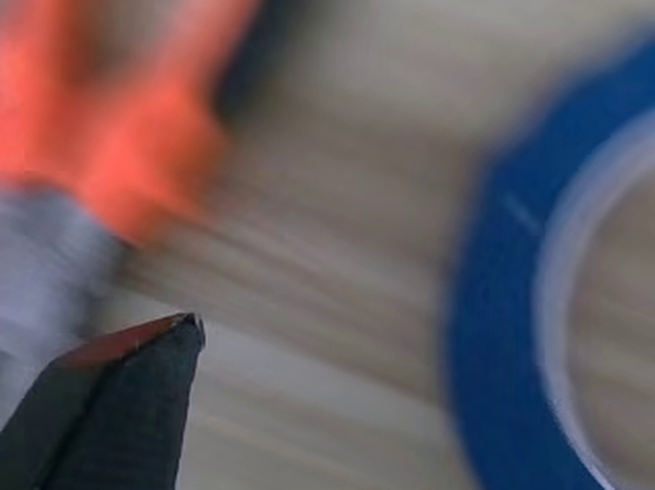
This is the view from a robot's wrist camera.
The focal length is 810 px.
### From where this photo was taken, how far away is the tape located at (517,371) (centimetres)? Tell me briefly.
14.7 cm.

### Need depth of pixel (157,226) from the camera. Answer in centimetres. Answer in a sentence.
I'd estimate 14.6 cm.

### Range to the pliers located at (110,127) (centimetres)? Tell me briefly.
Around 14.5 cm.

